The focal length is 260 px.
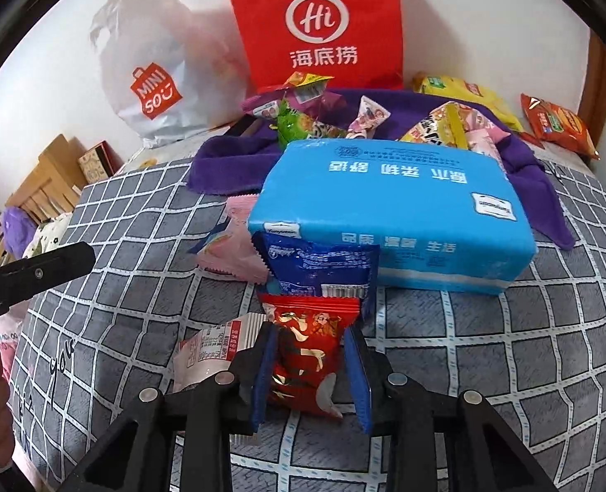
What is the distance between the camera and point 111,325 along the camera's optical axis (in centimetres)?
16.3

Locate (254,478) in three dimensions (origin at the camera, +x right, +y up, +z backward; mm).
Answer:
(-25, -112, -84)

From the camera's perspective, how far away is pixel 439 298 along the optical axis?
5.45 inches

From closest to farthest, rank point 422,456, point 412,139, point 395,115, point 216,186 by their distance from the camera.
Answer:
point 422,456, point 412,139, point 216,186, point 395,115

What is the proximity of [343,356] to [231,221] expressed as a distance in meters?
0.13

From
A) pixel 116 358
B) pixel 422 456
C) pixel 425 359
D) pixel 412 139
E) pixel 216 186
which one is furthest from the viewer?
pixel 216 186

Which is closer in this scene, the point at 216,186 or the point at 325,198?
the point at 325,198

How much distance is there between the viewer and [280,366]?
0.351ft

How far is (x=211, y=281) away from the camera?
17.5 cm

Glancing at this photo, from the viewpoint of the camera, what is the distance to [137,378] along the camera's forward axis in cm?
12.8

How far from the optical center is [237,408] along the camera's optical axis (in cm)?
6.2

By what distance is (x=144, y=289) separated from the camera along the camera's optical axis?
0.18m

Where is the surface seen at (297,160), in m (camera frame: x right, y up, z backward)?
(-0.004, 0.052, -0.150)

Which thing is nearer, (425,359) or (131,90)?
(425,359)

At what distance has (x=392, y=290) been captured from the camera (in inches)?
5.83

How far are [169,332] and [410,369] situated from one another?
0.15 metres

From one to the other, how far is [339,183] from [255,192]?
0.12 meters

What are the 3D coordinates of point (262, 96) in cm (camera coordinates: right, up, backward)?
(-4.6, 17.0, -25.1)

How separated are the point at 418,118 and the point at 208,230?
292mm

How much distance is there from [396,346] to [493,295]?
7.5 centimetres

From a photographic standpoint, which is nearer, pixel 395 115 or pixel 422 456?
pixel 422 456

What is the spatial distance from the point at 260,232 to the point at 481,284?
129 millimetres

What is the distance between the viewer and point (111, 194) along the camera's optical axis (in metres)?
0.30
